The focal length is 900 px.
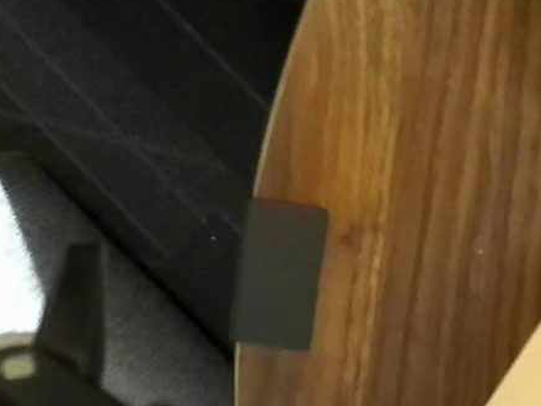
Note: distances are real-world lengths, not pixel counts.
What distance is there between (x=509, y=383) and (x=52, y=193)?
923 millimetres

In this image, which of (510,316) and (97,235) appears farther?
(97,235)

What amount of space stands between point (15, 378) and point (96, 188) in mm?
1279

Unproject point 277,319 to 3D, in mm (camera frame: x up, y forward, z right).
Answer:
(-40, 313, 2)

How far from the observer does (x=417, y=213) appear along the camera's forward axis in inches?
12.07

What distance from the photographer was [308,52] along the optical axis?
30.0cm

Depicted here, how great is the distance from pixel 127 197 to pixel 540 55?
1111mm

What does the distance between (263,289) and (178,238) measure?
1067mm

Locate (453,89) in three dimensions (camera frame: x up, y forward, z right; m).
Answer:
(0.037, 0.300, 0.058)

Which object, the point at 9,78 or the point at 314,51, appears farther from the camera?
the point at 9,78

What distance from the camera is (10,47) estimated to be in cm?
133.9

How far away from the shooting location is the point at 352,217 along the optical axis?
1.009 feet

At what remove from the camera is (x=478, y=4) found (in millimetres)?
295

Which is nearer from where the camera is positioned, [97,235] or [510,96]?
[510,96]

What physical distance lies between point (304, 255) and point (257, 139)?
3.398 feet

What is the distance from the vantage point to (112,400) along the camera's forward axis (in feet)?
0.34

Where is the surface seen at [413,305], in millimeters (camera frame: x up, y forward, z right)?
(-34, 312, 47)

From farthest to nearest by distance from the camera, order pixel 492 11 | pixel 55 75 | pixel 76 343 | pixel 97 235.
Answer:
pixel 55 75 → pixel 97 235 → pixel 492 11 → pixel 76 343

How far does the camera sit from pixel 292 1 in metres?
1.30

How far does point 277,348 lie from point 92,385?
0.21 m

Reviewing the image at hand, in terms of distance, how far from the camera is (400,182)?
0.30 meters

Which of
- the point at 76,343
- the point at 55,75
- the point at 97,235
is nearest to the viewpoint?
the point at 76,343

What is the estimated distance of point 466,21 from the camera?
0.30 meters
